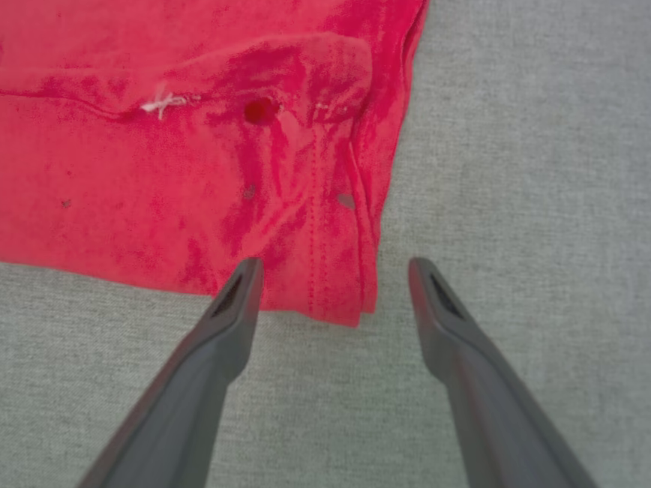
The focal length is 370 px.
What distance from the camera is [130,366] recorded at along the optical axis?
0.457 feet

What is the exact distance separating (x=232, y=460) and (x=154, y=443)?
92 millimetres

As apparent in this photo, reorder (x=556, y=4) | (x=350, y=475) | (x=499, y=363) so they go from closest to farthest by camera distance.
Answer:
(x=499, y=363), (x=350, y=475), (x=556, y=4)

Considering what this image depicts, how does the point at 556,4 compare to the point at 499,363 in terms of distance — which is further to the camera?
the point at 556,4

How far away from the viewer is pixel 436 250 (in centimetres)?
14.4

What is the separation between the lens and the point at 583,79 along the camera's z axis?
156 millimetres

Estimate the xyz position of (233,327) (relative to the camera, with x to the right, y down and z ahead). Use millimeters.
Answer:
(-20, 18, 81)

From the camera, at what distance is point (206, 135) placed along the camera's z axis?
0.137m

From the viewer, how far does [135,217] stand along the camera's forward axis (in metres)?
0.138

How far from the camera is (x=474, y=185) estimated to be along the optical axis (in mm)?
147

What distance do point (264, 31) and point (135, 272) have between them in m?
0.110

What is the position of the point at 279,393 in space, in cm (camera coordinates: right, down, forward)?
(-1.7, 5.6, 13.8)

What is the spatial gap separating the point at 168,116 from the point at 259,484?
0.143 meters

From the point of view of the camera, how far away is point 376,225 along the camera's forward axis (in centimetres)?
14.3

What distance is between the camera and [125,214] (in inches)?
5.46

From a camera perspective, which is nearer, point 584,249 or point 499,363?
point 499,363

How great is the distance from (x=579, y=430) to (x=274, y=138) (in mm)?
162

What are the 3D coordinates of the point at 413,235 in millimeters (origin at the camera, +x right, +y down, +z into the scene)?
(35, -3, 144)

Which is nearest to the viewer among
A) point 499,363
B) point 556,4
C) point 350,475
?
point 499,363

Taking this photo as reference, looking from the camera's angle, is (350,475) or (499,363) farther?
(350,475)

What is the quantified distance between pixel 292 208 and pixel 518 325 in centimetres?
9.8

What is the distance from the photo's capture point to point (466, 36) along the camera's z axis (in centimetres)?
15.8

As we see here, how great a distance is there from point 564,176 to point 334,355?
118 mm
